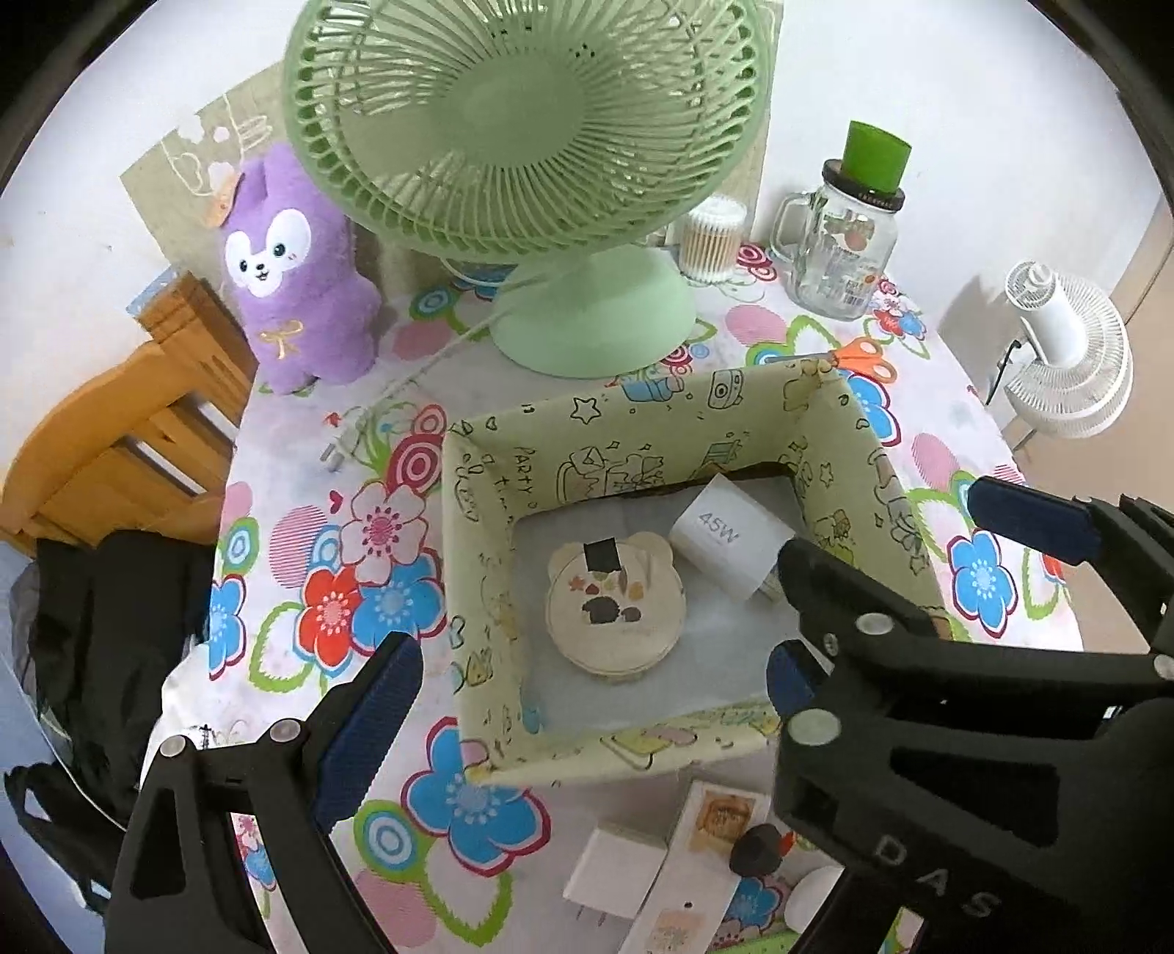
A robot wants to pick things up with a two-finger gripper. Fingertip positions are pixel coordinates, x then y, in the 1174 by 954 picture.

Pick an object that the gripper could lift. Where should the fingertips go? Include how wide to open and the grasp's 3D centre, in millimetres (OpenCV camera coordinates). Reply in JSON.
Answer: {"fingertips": [[324, 439], [362, 463]], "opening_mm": 54, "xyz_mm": [-193, -48, 309]}

